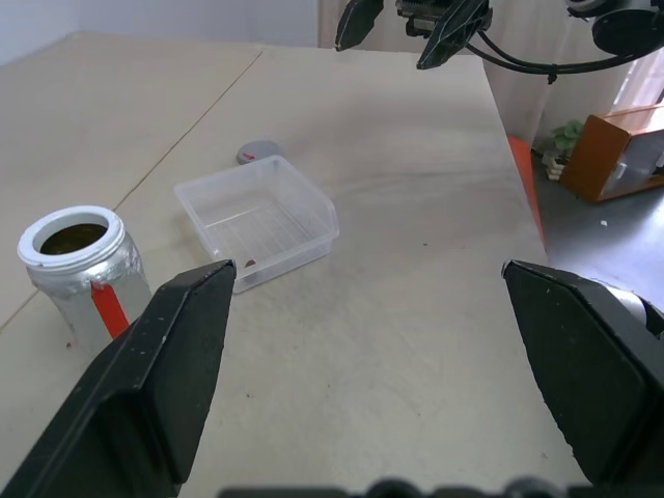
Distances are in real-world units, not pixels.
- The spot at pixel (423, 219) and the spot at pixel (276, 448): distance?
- 22.5 cm
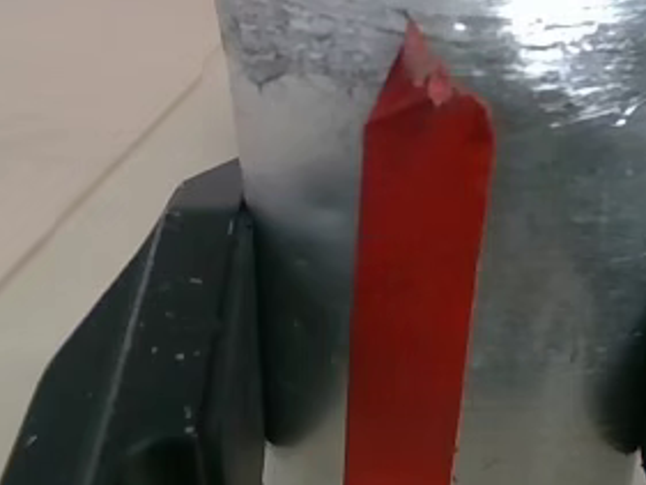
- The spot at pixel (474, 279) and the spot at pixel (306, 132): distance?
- 1.7 cm
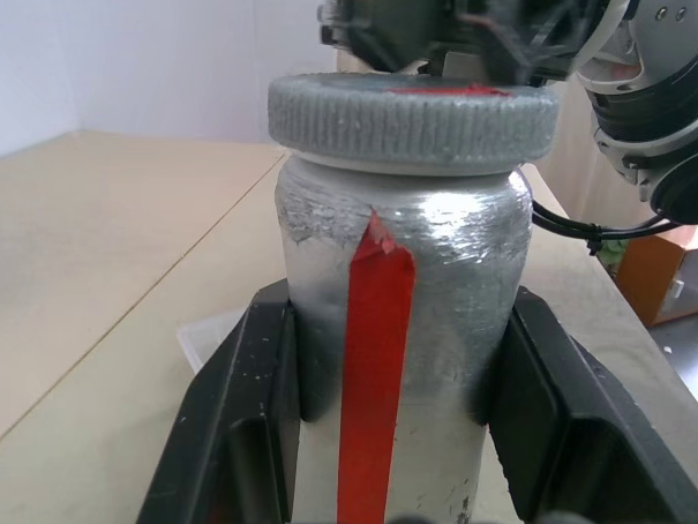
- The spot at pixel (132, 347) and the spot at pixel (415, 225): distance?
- 26.1 cm
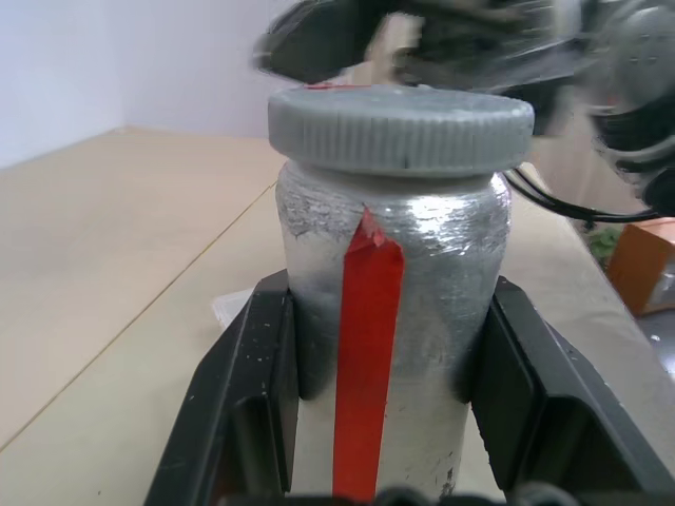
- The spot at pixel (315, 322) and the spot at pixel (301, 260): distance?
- 1.1 cm
